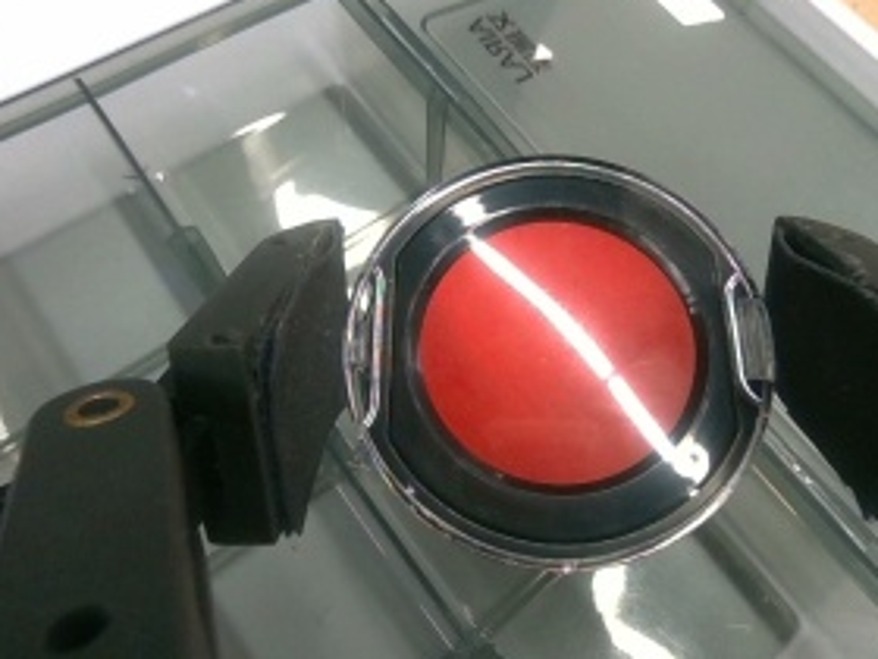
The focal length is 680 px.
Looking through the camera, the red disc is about 8.9 centimeters away.
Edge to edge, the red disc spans 3.6 centimeters.
